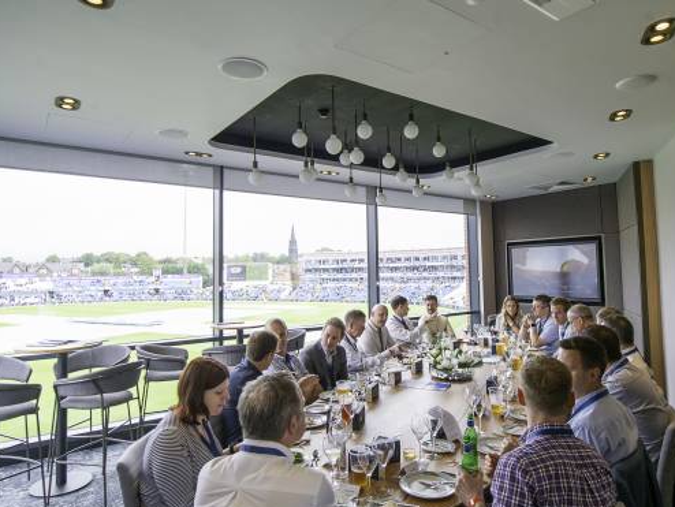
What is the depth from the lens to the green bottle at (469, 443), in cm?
178.1
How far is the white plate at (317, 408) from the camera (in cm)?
272.1
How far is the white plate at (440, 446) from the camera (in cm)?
204.7
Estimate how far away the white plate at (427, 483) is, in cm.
169.8
